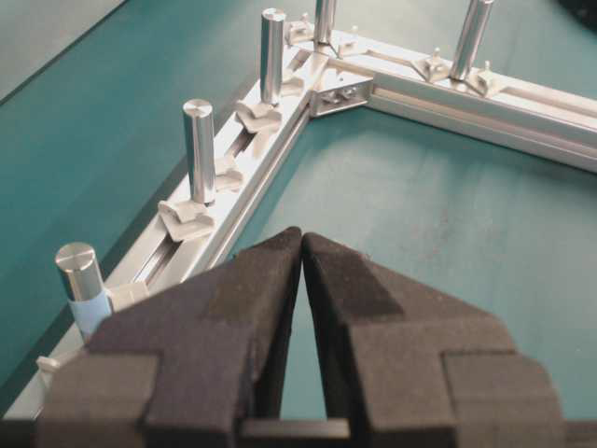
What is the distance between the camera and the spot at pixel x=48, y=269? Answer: 268 mm.
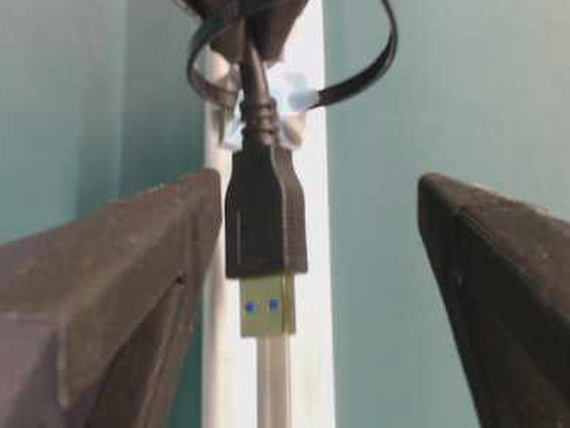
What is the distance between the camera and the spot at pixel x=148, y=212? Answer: 121 mm.
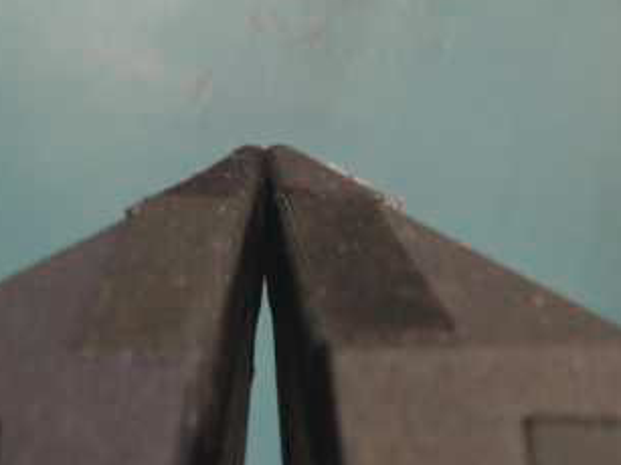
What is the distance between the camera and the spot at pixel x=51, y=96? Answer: 283 mm.
